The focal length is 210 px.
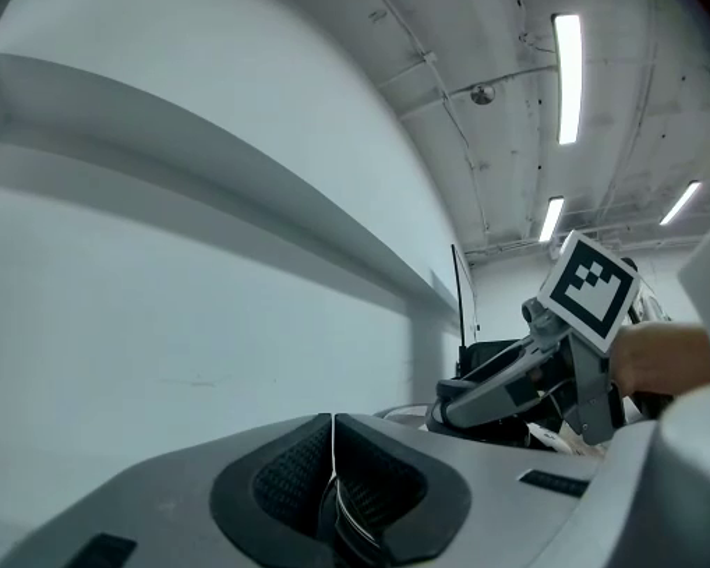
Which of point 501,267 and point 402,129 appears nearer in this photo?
point 402,129

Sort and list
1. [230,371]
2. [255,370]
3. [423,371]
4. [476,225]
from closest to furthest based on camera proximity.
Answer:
[230,371], [255,370], [423,371], [476,225]

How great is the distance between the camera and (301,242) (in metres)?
0.605

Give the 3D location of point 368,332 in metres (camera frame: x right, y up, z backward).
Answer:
(0.057, -0.191, -0.814)

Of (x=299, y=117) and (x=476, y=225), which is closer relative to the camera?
(x=299, y=117)

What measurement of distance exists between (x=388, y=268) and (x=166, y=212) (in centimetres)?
77.3

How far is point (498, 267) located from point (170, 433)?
523.8 cm

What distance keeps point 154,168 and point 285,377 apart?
0.554 meters

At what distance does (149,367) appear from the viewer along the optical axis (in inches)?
9.38

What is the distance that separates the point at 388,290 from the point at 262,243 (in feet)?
2.206

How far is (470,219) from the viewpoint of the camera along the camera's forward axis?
10.091 feet

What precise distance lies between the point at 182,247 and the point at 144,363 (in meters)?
0.226

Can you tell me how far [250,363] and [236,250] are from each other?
25.5 centimetres

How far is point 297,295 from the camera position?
1.819ft

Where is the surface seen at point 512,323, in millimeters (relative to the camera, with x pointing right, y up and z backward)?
(3222, -701, -3808)

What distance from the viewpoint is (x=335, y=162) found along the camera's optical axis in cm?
54.5

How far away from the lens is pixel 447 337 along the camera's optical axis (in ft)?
6.467

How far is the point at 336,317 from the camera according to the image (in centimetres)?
67.3

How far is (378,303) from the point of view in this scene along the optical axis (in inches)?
36.41

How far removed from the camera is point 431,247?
131.4 centimetres

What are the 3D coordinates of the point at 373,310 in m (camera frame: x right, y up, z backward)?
(0.076, -0.109, -0.872)

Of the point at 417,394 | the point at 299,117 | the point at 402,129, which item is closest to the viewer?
the point at 299,117

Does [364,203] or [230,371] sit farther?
[364,203]
